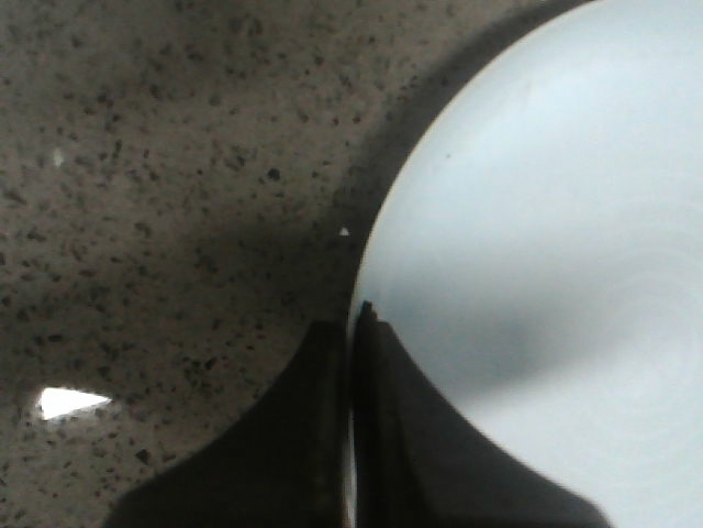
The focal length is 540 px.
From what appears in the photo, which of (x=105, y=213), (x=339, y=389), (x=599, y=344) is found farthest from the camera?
(x=599, y=344)

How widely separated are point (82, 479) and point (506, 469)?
9.9cm

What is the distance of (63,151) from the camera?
114mm

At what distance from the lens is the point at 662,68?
5.35 inches

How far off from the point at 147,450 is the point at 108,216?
0.175ft

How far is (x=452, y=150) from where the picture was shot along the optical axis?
128 millimetres

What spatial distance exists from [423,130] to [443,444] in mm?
79

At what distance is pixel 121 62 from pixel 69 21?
13 mm

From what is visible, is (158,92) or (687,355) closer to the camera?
(158,92)

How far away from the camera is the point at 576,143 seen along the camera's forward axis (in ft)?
0.440

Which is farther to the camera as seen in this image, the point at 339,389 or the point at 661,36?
the point at 661,36

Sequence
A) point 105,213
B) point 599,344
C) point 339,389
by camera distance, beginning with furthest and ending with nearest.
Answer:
point 599,344 → point 105,213 → point 339,389

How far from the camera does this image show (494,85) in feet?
0.419

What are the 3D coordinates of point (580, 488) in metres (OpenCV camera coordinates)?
(0.061, 0.067, 0.146)

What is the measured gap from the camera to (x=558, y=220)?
0.136 meters

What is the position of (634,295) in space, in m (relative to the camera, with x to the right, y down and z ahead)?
(0.074, 0.015, 0.143)

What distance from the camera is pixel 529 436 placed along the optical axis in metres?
0.141

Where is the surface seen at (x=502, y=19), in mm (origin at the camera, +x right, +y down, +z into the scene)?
(36, -53, 131)

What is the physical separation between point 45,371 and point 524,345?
0.112 meters

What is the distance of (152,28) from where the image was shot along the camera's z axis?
116 millimetres

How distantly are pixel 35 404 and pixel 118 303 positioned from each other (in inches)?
1.08

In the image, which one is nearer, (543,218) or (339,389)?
(339,389)

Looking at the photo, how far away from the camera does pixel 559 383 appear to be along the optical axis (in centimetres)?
14.2
